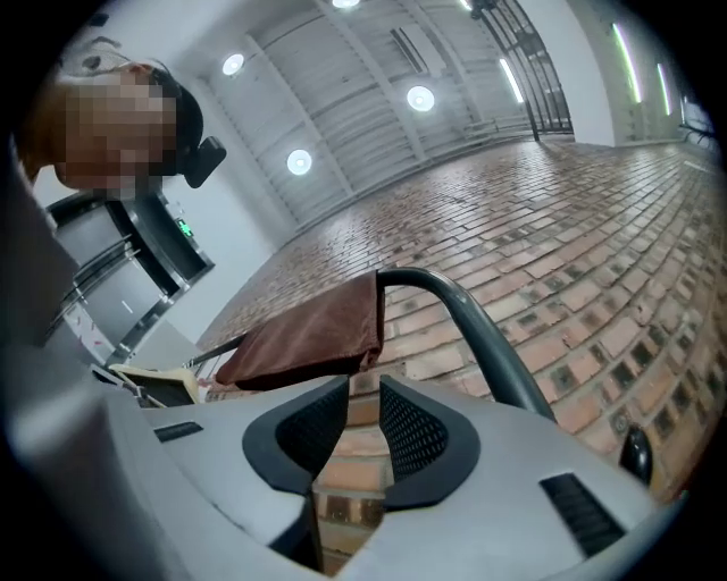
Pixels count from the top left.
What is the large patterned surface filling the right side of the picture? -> It is a surface of reddish-brown bricks.
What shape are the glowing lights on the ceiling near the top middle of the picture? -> They look round.
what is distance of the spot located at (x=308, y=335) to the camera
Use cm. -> I'd estimate 19.6 cm.
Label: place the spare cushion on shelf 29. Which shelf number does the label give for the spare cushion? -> The label says shelf 29.
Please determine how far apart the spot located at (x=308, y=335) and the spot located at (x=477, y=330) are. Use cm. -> Around 17.4 cm.
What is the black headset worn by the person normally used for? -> A headset like that is normally used for listening to sound or for talking to others.
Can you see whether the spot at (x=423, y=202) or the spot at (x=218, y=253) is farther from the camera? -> I think the spot at (x=218, y=253).
